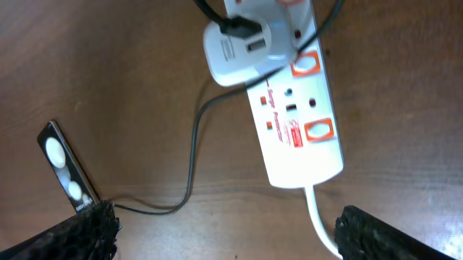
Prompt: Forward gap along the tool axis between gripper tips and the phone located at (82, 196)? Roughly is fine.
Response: Close to 0.24m.

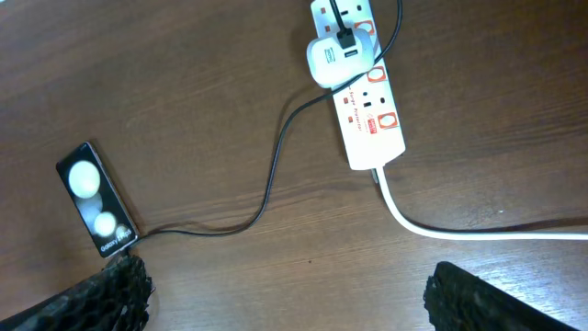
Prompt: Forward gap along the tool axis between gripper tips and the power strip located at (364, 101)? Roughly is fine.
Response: Close to 0.27m.

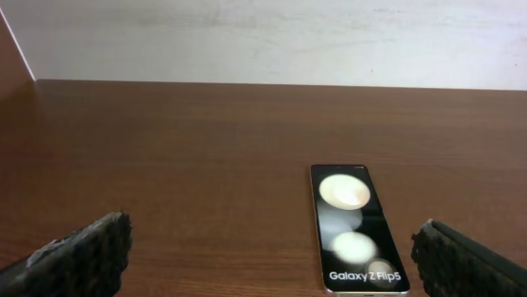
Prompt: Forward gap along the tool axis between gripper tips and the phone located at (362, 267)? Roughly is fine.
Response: Close to 0.11m.

